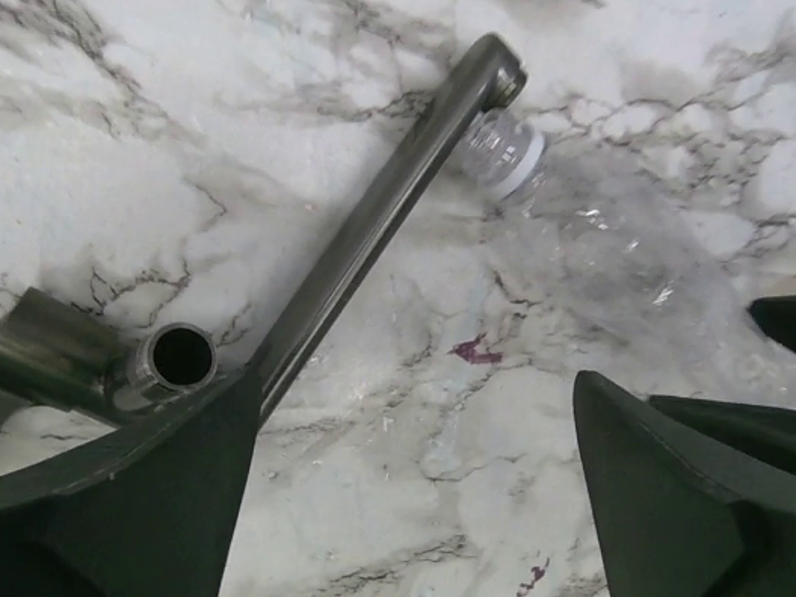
If the bottle @ (583, 231) were dragged vertically to the bottom of the photo, would the bottom-right quarter contain it?
Answer:
Yes
To get rid of the bottle @ (583, 231) with a single half-width crop, which side should I cut away, right or left?
Answer:
Right
